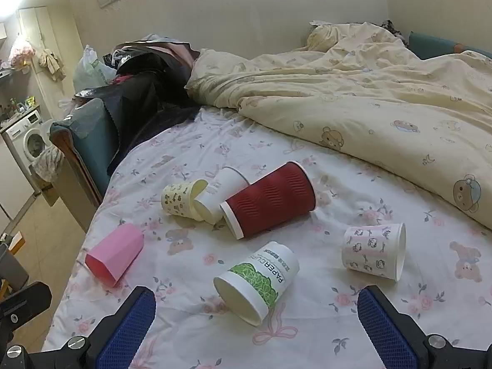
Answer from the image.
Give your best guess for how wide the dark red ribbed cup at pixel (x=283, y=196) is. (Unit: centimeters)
7.0 cm

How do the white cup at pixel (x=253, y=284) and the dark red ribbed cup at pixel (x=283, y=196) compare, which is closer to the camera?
the white cup

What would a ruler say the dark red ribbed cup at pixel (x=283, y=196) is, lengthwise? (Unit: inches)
5.1 in

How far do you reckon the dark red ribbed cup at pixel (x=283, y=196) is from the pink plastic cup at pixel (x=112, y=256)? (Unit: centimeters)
26.5 cm

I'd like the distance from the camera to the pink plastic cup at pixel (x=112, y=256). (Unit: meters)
0.331 m

